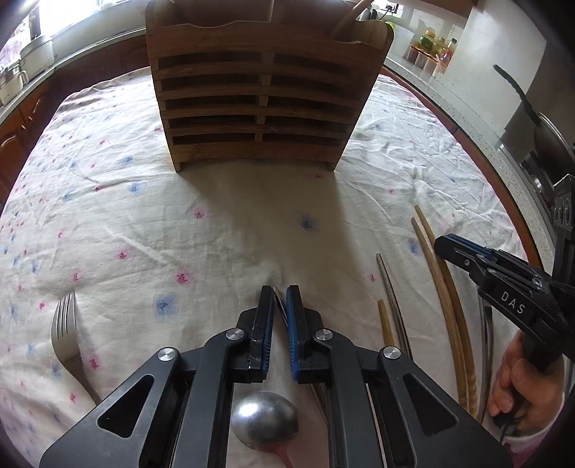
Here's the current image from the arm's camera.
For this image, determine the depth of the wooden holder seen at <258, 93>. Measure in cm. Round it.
approximately 12 cm
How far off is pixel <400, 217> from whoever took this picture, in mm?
approximately 174 mm
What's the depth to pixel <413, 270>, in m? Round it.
approximately 0.15 m
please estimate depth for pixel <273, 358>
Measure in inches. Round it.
approximately 4 in
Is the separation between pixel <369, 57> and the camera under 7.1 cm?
no
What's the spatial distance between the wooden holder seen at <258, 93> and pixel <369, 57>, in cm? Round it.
approximately 8 cm
